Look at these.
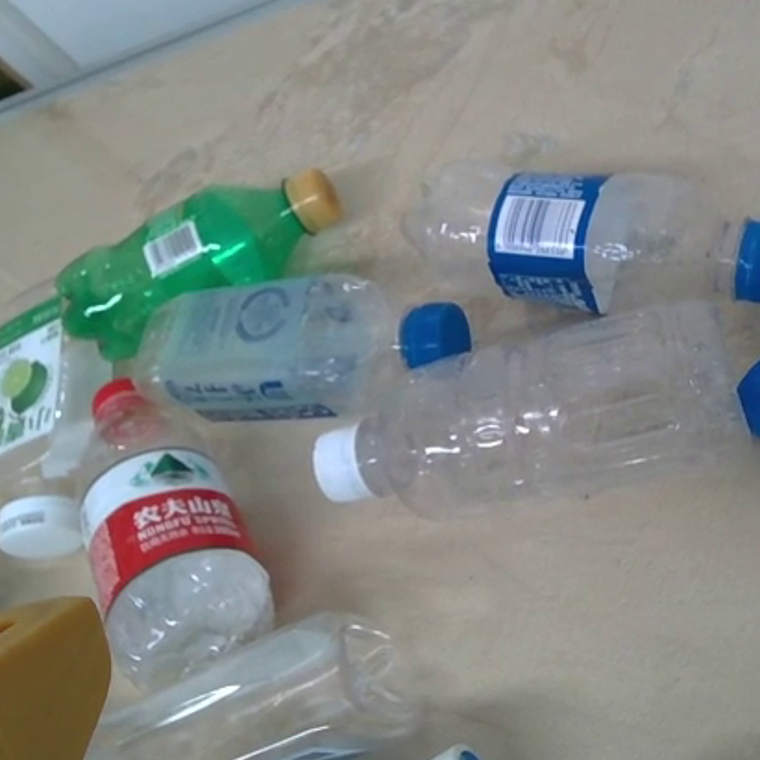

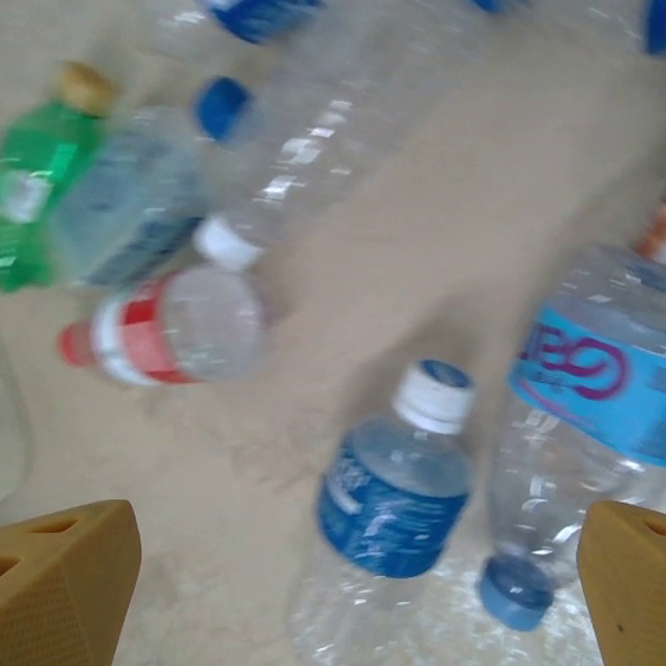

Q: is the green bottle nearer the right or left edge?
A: left
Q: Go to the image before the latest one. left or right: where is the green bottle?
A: left
